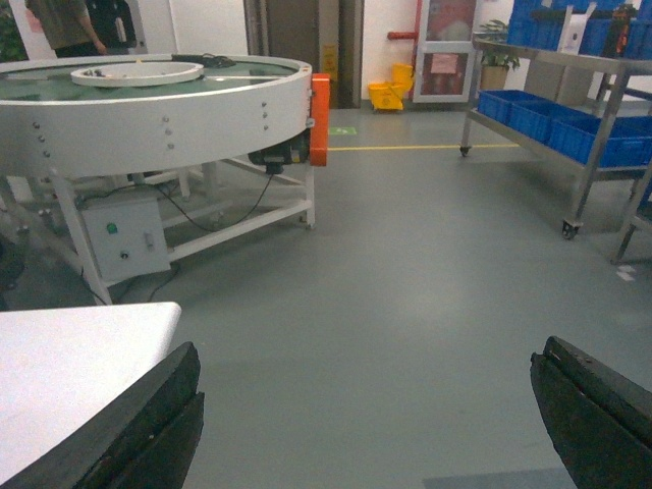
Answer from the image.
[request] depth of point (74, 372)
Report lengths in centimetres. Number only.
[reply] 42.8
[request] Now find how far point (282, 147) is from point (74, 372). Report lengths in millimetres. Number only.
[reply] 1689
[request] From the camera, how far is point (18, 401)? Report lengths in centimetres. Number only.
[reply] 39.8
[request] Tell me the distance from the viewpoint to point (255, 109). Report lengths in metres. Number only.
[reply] 1.570
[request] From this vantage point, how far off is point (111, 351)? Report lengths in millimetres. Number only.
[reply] 453
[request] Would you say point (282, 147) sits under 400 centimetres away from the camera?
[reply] yes
